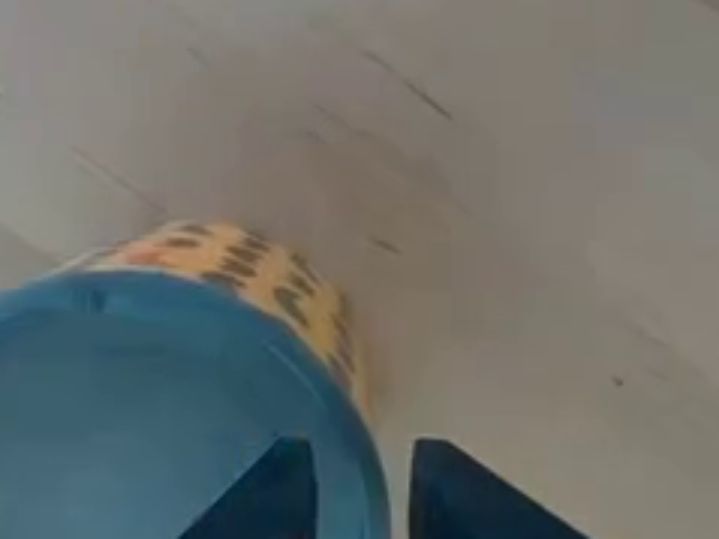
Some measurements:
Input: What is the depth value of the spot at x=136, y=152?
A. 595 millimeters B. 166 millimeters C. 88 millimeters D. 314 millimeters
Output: B
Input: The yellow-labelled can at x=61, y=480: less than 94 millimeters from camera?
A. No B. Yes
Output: A
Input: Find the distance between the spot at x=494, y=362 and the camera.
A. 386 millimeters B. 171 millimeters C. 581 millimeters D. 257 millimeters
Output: B
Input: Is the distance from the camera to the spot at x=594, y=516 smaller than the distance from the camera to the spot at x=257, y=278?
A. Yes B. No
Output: B
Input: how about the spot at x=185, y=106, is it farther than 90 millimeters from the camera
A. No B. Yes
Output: B
